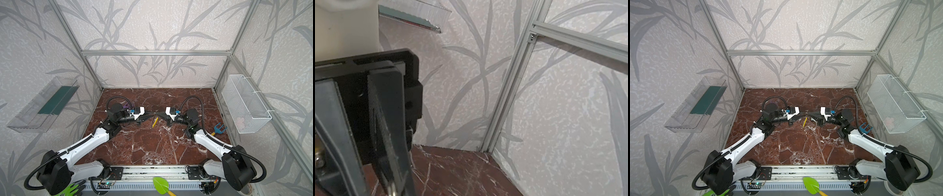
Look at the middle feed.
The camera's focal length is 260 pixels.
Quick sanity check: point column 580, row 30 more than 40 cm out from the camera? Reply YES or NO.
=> YES.
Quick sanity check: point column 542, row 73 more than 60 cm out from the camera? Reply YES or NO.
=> YES.
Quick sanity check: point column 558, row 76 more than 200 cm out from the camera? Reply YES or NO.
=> NO.
